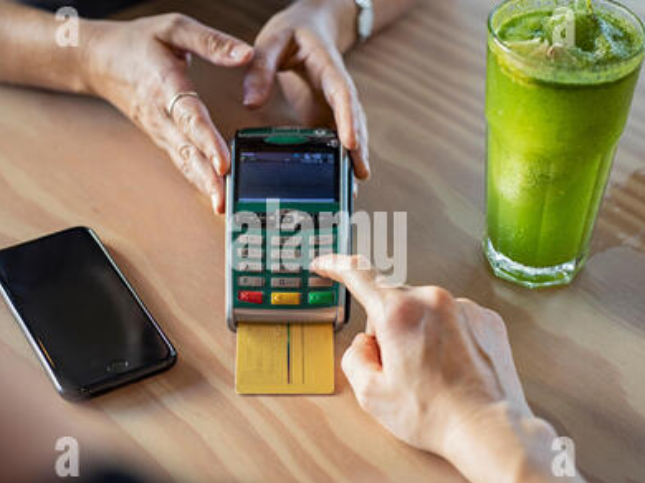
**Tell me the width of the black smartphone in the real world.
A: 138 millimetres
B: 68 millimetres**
B

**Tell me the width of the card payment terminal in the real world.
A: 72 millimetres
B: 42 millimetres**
A

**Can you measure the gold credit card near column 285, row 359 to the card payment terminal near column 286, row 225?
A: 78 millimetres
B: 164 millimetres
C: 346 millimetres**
A

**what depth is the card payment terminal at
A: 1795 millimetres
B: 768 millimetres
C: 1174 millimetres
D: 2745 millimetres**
B

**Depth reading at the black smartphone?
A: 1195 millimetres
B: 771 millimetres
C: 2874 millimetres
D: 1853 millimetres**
B

